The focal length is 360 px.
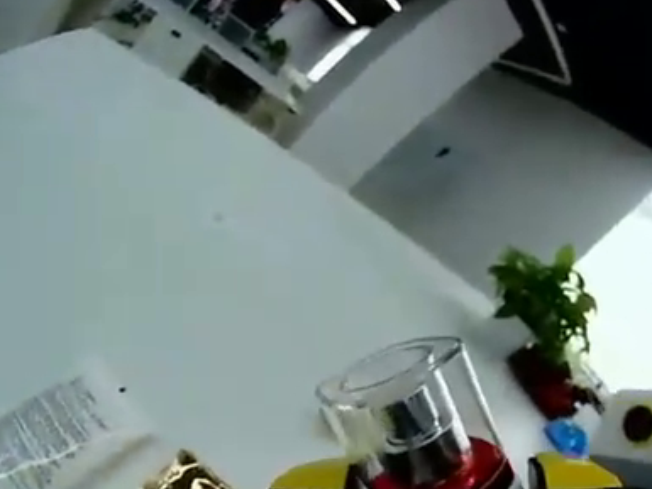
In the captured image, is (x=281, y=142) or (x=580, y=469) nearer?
(x=580, y=469)

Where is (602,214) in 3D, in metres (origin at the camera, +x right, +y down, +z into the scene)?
(1.866, -0.296, 1.951)

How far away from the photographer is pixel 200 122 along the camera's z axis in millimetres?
686

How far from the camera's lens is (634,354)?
4.868 feet

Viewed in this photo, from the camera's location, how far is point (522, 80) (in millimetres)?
2903

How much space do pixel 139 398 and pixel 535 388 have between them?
97.5 centimetres

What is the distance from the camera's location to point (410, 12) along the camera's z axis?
2.399m

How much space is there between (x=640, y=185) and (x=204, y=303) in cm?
277.1

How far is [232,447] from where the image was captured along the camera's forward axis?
211 millimetres

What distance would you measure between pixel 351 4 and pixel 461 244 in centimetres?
403.4

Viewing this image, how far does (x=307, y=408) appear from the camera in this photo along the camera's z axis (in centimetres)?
28.9

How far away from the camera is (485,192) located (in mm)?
2666

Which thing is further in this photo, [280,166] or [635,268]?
[635,268]

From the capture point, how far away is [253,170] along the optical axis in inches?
27.16

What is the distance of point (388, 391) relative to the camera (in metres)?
0.080

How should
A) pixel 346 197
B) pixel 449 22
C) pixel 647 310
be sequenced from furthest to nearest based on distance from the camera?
pixel 449 22
pixel 647 310
pixel 346 197

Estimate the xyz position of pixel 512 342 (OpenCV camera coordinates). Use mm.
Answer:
(506, 266, 860)

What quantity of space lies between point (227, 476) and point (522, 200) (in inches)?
108.28

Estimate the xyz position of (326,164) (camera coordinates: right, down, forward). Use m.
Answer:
(-0.023, -0.638, 2.861)

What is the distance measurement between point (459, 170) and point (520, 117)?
76.3 centimetres

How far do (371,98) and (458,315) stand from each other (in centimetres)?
208.7

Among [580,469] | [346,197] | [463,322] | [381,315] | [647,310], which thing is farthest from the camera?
[647,310]

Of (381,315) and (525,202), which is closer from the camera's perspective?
(381,315)
